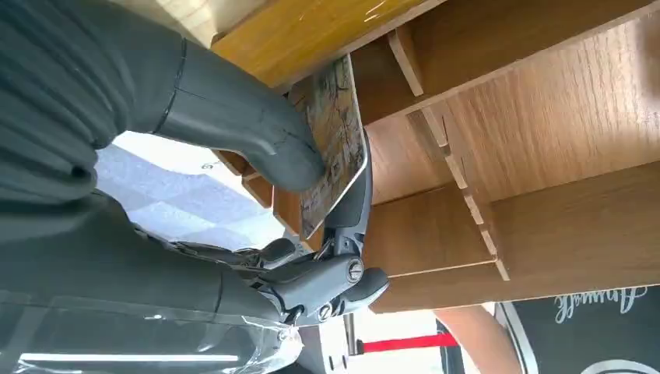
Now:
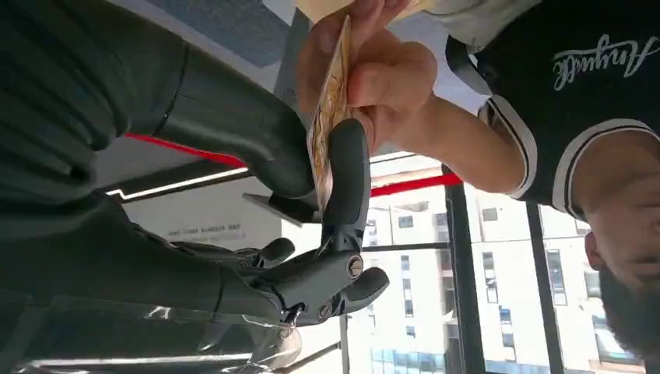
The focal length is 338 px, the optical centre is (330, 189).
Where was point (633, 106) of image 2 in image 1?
[637, 347]
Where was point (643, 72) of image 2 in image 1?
[637, 314]
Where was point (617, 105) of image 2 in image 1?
[621, 343]
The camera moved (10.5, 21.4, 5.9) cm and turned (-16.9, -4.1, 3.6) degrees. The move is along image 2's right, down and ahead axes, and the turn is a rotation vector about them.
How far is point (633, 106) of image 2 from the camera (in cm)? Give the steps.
Match in image 1: (637, 347)
Lens distortion: small
Corrected for the turn = (637, 347) rotated by (16.9, 4.1, -3.6) degrees = (662, 225)
Parallax in y = 225 - 106 = 119 px
Pixels from centre = 225 - 189 = 36 px
Depth = (focal length × move down - pixels from centre × move ahead) / parallax = (338 × 21.4 - 36 × 5.9) / 119 = (7233.2 - 212.4) / 119 = 7020.8 / 119 = 59.0 cm
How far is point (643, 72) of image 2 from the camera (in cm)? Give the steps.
Match in image 1: (637, 314)
Lens distortion: small
Corrected for the turn = (637, 314) rotated by (16.9, 4.1, -3.6) degrees = (669, 194)
Parallax in y = 194 - 72 = 122 px
Pixels from centre = 194 - 189 = 5 px
Depth = (focal length × move down - pixels from centre × move ahead) / parallax = (338 × 21.4 - 5 × 5.9) / 122 = (7233.2 - 29.5) / 122 = 7203.7 / 122 = 59.0 cm
